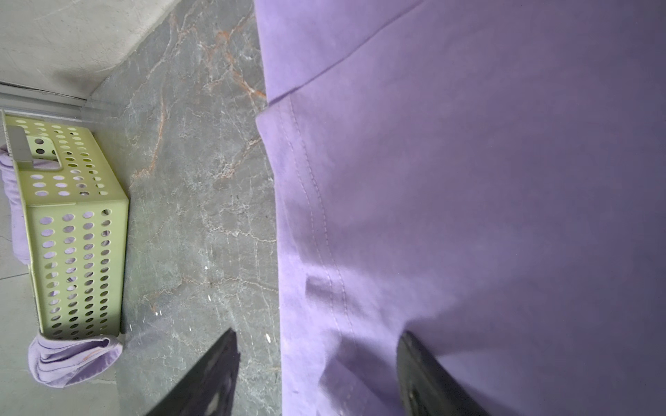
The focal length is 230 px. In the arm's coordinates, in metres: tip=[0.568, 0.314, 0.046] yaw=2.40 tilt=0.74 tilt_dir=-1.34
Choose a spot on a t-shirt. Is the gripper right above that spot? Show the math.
T-shirt: at (468, 180)
Spot straight below the gripper: (343, 318)
Offset right in the picture ≈ 0.048 m
Offset up in the picture ≈ 0.060 m
Picture right, in the arm's axes = (cos(yaw), sin(yaw)) = (cos(2.40), sin(2.40)) = (-0.737, 0.675)
Picture up, in the arm's axes = (-sin(yaw), cos(yaw)) = (-0.675, -0.737)
Move = offset right · picture right + offset up · picture up = 0.048 · (-0.737, 0.675) + 0.060 · (-0.675, -0.737) = (-0.076, -0.012) m
New position = tip + move = (0.568, 0.314) + (-0.076, -0.012) = (0.492, 0.302) m
Distance to move = √((-0.076)² + (-0.012)²) = 0.077 m
Lined up (within 0.02 m)? 0.077 ≥ 0.02, so no
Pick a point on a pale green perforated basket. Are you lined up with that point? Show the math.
Pale green perforated basket: at (79, 234)
Spot straight below the gripper: (343, 318)
Offset right in the picture ≈ -0.316 m
Offset up in the picture ≈ 0.012 m
Picture right, in the arm's axes = (cos(yaw), sin(yaw)) = (cos(2.40), sin(2.40)) = (-0.737, 0.675)
Picture up, in the arm's axes = (-sin(yaw), cos(yaw)) = (-0.675, -0.737)
Move = offset right · picture right + offset up · picture up = -0.316 · (-0.737, 0.675) + 0.012 · (-0.675, -0.737) = (0.225, -0.222) m
New position = tip + move = (0.568, 0.314) + (0.225, -0.222) = (0.793, 0.092) m
Distance to move = √(0.225² + (-0.222)²) = 0.316 m
Lined up (within 0.02 m)? 0.316 ≥ 0.02, so no
